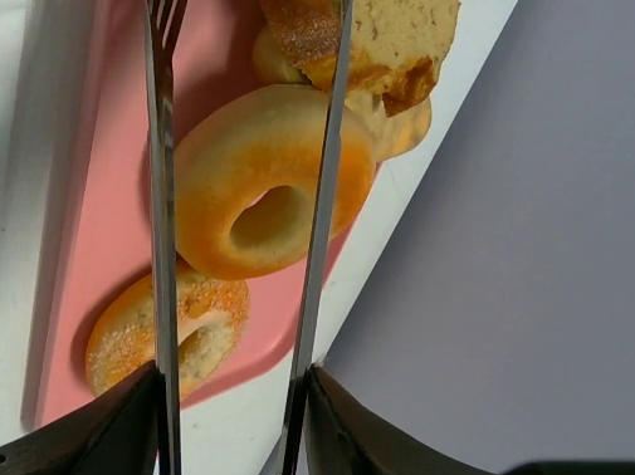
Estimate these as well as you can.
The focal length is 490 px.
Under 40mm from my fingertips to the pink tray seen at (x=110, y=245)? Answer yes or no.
no
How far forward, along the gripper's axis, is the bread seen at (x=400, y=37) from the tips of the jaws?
roughly 12.0cm
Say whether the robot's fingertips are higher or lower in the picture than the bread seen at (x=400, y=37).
lower
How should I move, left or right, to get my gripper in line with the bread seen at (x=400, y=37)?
right
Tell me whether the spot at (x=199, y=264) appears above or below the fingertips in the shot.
above
